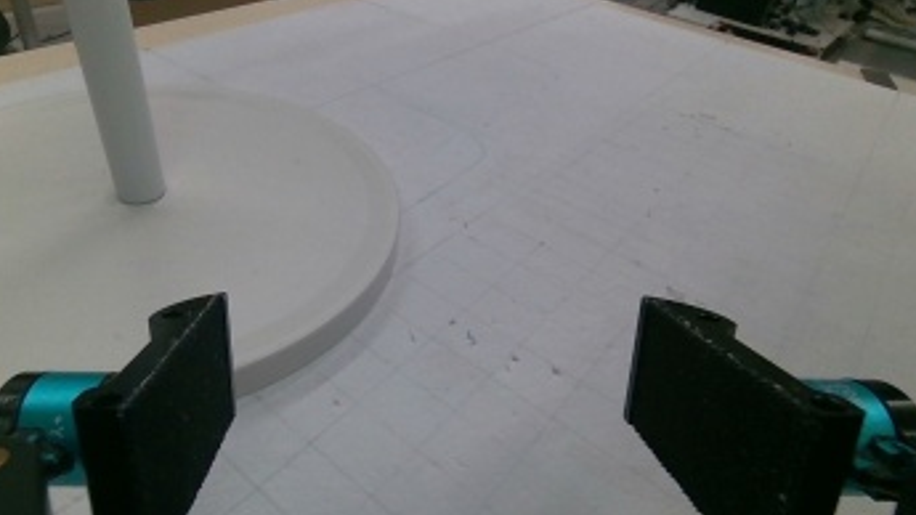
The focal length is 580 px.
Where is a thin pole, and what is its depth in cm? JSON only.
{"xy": [115, 91], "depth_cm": 19.6}
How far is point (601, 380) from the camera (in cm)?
19.3
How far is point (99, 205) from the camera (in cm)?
22.4
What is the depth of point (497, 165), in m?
0.295
